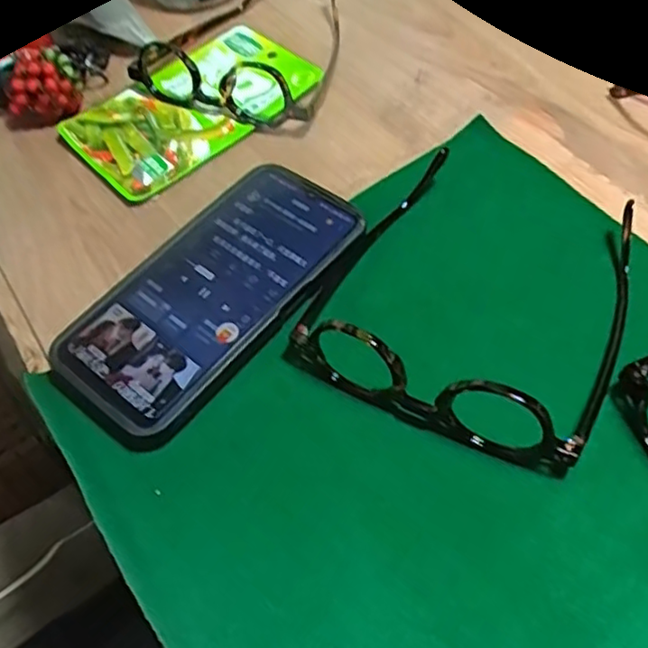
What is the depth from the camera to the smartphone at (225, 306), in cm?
35.0
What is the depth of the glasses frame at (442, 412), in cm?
32.2
